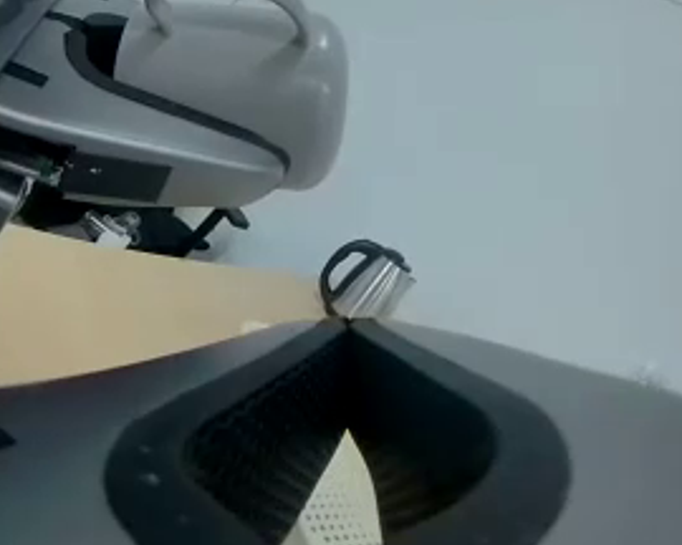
Q: What's the camera depth reading for the spot at [526, 99] (cm)?
A: Approximately 103.4 cm.
Q: What's the camera depth reading for the spot at [468, 152] (cm)?
A: Approximately 112.3 cm.
Q: What's the camera depth reading for the spot at [415, 46] (cm)?
A: Approximately 120.3 cm.
Q: What's the camera depth reading for the spot at [640, 253] (cm)?
A: Approximately 90.5 cm.
Q: What's the camera depth reading for the spot at [466, 94] (cm)?
A: Approximately 112.2 cm.
Q: What's the camera depth reading for the spot at [610, 364] (cm)?
A: Approximately 94.0 cm.
Q: What distance is the spot at [428, 246] from the camera at (cm)?
A: Its depth is about 117.9 cm.
